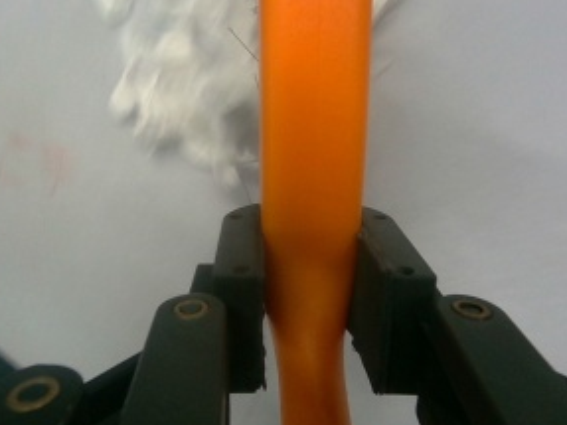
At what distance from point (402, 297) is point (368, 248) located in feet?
0.045

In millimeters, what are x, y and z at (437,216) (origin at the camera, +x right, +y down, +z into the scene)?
(59, 2, 166)

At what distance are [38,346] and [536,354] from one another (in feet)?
0.758

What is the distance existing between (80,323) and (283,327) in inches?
6.24

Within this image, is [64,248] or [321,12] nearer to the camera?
[321,12]

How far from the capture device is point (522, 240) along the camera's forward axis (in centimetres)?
16.0

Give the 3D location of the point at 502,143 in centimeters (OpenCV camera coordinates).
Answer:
(8.2, -2.6, 16.4)

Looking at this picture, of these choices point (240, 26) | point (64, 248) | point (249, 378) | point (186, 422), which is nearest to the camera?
point (186, 422)

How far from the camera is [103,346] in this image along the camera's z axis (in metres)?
0.206

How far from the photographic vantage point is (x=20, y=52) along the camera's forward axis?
235 millimetres

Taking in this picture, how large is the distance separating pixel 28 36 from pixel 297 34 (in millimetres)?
221

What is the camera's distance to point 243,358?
0.078 metres

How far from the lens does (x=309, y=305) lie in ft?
0.299

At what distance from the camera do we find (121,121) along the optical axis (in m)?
0.213

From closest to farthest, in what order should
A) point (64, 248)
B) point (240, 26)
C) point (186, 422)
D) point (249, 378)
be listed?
point (186, 422)
point (249, 378)
point (240, 26)
point (64, 248)

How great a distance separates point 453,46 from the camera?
0.171 m

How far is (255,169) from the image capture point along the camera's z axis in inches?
7.48

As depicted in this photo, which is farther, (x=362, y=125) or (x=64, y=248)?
(x=64, y=248)

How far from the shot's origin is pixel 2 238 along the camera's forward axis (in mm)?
228

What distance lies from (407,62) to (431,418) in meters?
0.142

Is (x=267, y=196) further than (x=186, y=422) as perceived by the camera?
Yes

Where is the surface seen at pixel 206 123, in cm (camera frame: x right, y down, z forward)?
(-3.6, -4.1, 19.9)

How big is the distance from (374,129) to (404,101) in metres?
0.016
